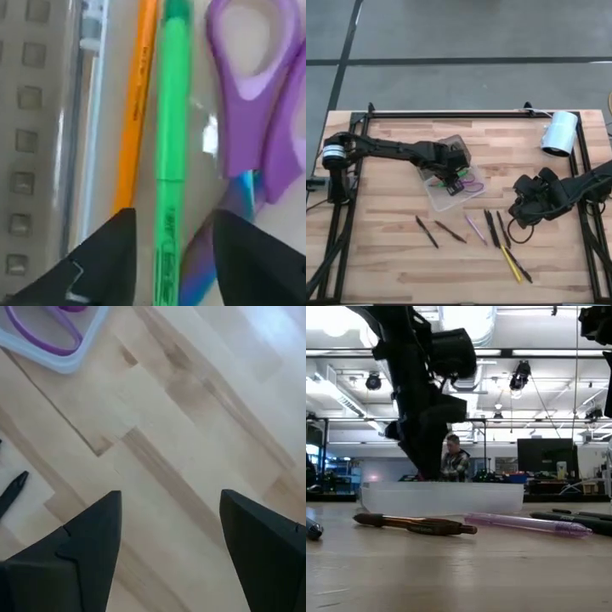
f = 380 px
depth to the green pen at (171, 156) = 13.6 centimetres
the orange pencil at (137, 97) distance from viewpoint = 14.5 centimetres
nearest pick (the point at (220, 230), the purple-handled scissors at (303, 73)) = The point at (220, 230)
